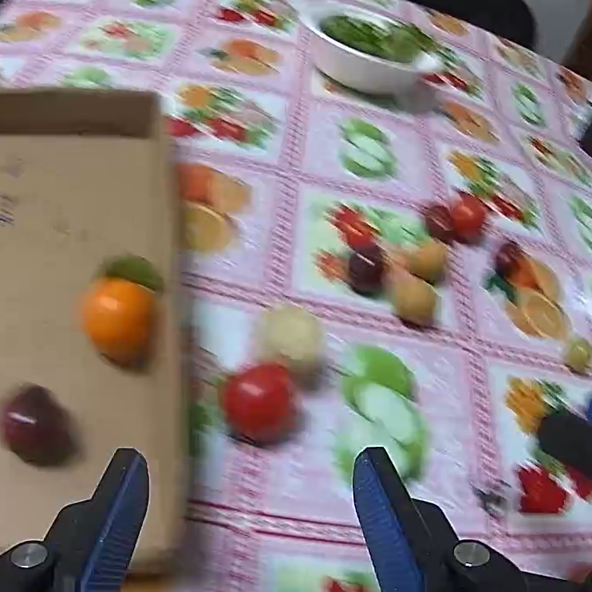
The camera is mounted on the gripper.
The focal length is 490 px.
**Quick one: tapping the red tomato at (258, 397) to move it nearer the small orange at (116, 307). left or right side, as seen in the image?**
right

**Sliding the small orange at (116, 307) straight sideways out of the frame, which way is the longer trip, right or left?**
right

